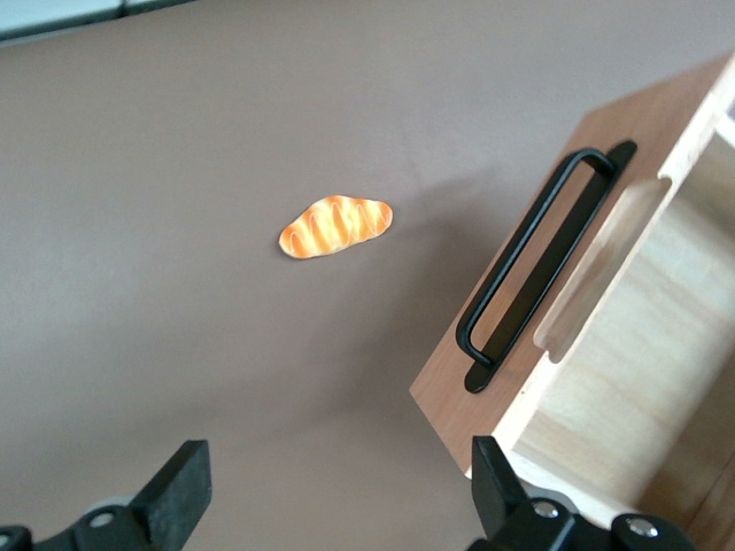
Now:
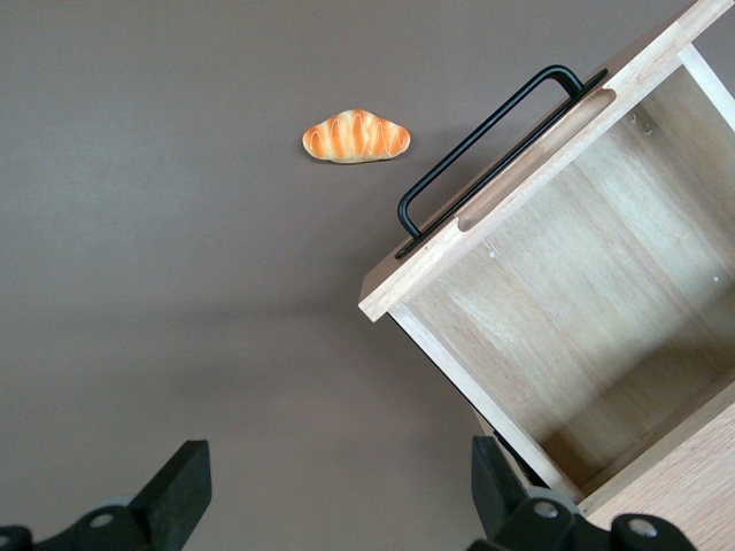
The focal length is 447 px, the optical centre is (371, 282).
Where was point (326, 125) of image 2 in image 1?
[303, 222]
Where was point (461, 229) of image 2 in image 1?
[551, 359]
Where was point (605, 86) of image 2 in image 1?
[660, 174]
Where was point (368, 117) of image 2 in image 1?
[344, 202]
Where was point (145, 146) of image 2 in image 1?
[100, 294]
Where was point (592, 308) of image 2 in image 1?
[649, 360]
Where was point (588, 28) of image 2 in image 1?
[533, 59]
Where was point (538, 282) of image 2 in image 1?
[593, 352]
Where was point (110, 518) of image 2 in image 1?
on the gripper
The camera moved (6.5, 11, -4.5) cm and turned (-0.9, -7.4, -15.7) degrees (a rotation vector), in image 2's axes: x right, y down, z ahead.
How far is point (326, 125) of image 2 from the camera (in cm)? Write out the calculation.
Same point in image 1: (303, 222)
Lens distortion: small
Without the rotation = (303, 222) rotated by (0.9, 7.4, 15.7) degrees = (380, 207)
Parallax in y = 207 - 125 = 82 px
Pixels from centre = 207 - 282 = -75 px
Depth = (focal length * move down - pixels from centre * move ahead) / parallax = (447 * 11 - (-75) * (-4.5)) / 82 = (4917 - 337.5) / 82 = 4579.5 / 82 = 55.8 cm
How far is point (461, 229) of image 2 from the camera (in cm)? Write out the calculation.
Same point in image 1: (551, 359)
Lens distortion: small
Without the rotation = (551, 359) rotated by (0.9, 7.4, 15.7) degrees = (592, 413)
Parallax in y = 413 - 229 = 184 px
Pixels from centre = 413 - 282 = 131 px
Depth = (focal length * move down - pixels from centre * move ahead) / parallax = (447 * 11 - 131 * (-4.5)) / 184 = (4917 - (-589.5)) / 184 = 5506.5 / 184 = 29.9 cm
